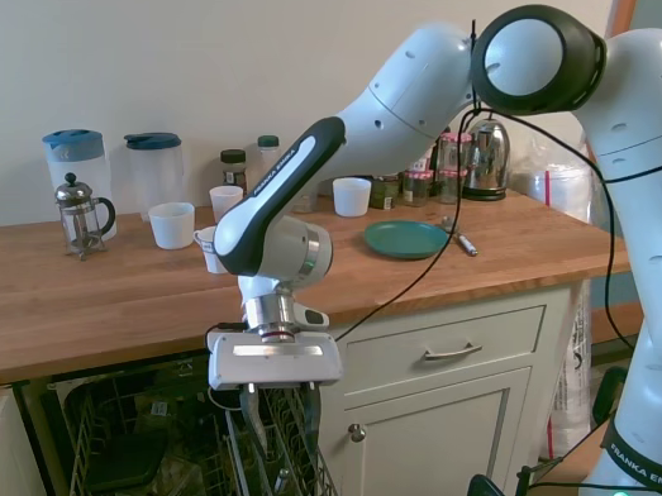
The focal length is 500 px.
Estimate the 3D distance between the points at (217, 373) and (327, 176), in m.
0.303
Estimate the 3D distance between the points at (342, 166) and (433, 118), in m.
0.121
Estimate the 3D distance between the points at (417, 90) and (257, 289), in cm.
36.3
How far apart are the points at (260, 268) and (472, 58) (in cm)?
36.8
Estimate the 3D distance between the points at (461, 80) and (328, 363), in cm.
43.1
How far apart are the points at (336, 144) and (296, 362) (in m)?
0.322
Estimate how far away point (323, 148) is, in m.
0.610
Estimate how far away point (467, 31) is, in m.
0.578
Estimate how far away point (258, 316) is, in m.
0.738
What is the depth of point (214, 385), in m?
0.696
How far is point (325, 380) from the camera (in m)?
0.762
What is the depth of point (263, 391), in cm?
70.2
